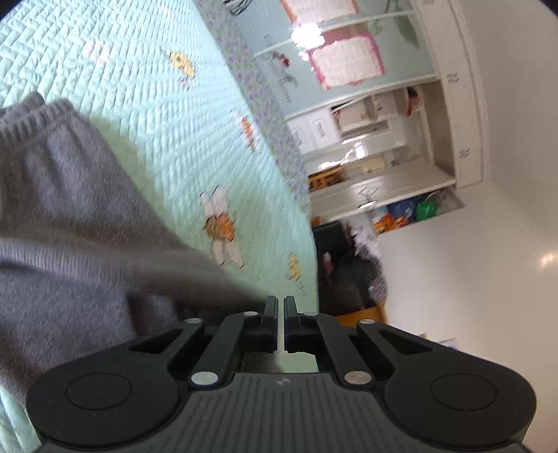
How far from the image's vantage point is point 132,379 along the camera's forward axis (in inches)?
2.12

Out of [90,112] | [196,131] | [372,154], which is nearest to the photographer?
[90,112]

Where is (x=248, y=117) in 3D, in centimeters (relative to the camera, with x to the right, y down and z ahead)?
(-10.9, -37.9, 73.1)

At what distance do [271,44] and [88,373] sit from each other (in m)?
2.492

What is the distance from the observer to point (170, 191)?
304 mm

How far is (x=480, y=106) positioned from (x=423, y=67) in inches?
31.39

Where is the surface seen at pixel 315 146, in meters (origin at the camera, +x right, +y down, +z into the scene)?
(0.305, -0.919, 2.408)

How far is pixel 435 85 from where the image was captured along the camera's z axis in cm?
198.1

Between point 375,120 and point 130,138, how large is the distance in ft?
9.720

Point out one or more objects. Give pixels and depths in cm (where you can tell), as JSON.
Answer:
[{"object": "bed", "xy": [167, 115], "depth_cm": 33.0}, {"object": "grey knit garment", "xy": [76, 223]}, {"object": "wardrobe", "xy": [348, 62], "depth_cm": 187.5}]

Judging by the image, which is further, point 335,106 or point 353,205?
point 353,205

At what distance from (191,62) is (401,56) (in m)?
2.273

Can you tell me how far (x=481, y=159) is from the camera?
7.448ft

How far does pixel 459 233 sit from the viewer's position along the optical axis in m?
2.093

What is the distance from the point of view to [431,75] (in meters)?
1.834

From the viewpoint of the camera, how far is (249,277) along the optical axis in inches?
17.54

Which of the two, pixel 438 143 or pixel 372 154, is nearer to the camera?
pixel 438 143

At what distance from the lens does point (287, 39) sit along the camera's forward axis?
5.823 feet
